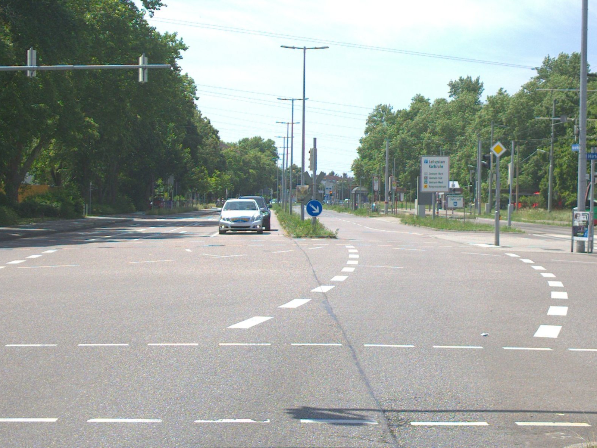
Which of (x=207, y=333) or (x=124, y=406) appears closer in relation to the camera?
(x=124, y=406)

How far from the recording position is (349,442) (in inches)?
311

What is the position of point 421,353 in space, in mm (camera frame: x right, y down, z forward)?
(1187, 1242, 12387)

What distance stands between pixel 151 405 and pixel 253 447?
173 centimetres

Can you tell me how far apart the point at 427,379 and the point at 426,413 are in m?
1.80

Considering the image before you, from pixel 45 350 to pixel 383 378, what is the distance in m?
3.48

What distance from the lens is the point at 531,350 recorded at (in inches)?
505

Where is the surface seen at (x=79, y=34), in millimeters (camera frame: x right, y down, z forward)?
(-8566, -7362, 49901)

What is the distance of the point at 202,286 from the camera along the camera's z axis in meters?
21.2

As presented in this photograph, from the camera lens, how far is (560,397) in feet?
32.5

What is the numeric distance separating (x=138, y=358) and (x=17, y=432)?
3.59 meters

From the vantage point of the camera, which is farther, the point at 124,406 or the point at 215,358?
the point at 215,358

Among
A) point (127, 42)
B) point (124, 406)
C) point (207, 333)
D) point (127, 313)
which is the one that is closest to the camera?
point (124, 406)

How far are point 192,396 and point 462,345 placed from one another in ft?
13.9

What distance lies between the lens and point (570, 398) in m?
9.87

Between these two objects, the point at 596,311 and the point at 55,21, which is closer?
the point at 596,311

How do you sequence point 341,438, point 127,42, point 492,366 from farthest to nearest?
point 127,42, point 492,366, point 341,438

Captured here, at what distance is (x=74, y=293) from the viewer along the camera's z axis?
63.6 feet

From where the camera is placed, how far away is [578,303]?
19.2 metres

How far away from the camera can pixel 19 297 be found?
18717mm

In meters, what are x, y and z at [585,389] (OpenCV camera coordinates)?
(2.32, 1.33, 10.31)

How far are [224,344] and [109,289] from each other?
26.0 ft

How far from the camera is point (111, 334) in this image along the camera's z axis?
1378 cm
